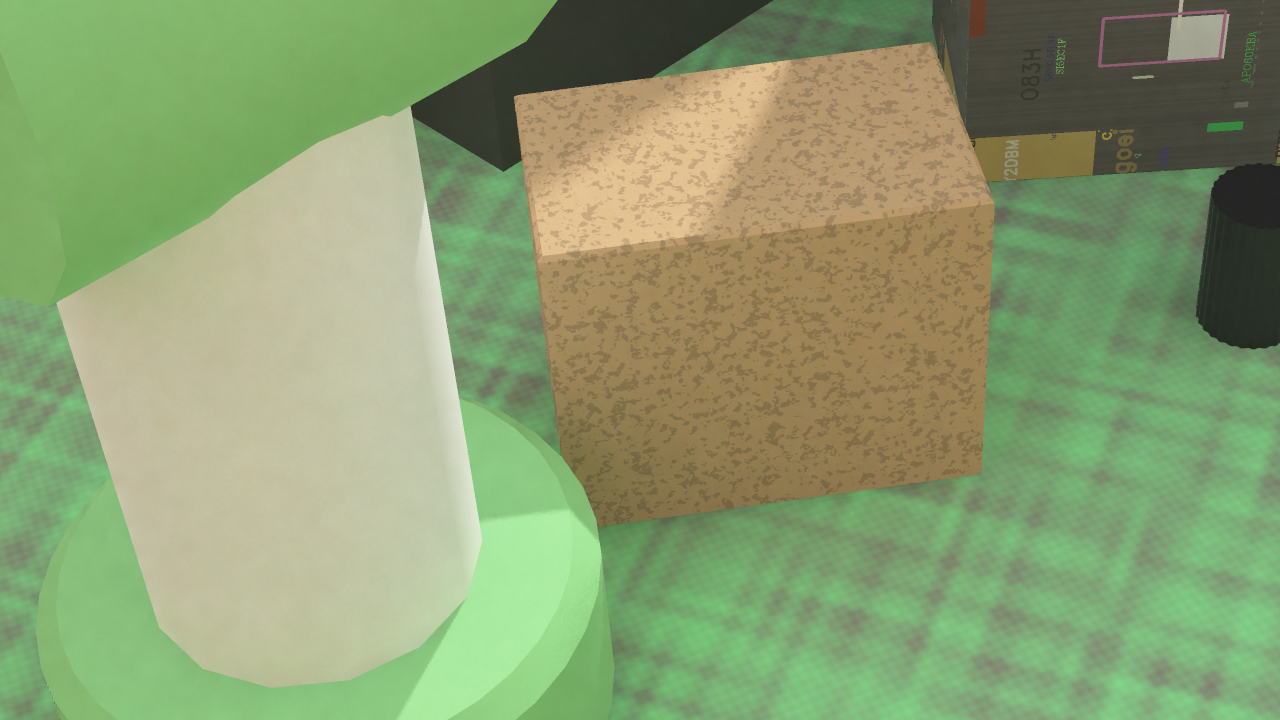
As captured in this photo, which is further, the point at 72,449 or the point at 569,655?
the point at 72,449

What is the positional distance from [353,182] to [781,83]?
4.82 inches

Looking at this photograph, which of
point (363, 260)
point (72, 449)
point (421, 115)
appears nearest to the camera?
point (363, 260)

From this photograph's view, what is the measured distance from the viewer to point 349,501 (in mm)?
311

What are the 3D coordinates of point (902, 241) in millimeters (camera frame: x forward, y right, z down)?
(364, 42, -19)

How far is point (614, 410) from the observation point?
0.38m

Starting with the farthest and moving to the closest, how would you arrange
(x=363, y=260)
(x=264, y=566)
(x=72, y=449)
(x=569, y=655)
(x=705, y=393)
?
1. (x=72, y=449)
2. (x=705, y=393)
3. (x=569, y=655)
4. (x=264, y=566)
5. (x=363, y=260)

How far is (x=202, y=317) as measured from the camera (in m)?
0.28

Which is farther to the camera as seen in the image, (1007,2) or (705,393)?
(1007,2)

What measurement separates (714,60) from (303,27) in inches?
10.00

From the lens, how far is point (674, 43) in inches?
19.57

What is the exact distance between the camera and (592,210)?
1.198 ft

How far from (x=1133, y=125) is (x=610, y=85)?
120 mm

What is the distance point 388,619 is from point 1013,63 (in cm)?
18.3

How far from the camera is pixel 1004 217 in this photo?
0.45 m

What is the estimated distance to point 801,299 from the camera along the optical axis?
1.212 feet

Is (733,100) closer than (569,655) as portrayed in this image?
No

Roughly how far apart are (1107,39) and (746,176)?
0.346 feet

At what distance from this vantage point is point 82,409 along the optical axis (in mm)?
431

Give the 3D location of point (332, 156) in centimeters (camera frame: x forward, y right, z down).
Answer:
(27.7, -3.7, -2.5)

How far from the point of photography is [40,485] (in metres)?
0.42

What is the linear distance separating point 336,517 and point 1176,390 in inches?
6.83

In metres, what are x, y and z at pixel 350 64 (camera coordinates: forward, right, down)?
(0.263, -0.033, -0.034)
